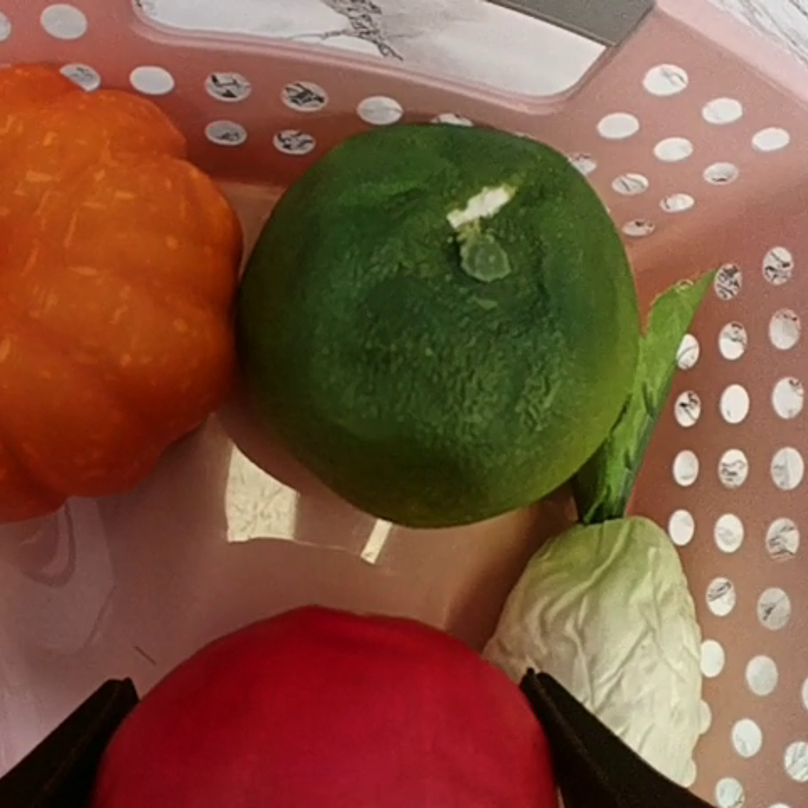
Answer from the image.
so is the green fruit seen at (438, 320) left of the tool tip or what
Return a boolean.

False

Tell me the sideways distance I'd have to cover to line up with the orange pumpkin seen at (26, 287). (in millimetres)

Left by 40 mm

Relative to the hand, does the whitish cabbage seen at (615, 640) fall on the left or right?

Right

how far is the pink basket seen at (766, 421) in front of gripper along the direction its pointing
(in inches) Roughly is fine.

1 in

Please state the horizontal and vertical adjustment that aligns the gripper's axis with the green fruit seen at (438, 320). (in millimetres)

Right by 15 mm and up by 67 mm

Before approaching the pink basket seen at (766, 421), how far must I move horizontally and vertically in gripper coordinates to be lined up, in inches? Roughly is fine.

Right by 4 in and up by 2 in

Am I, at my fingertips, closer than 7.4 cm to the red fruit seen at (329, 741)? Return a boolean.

True

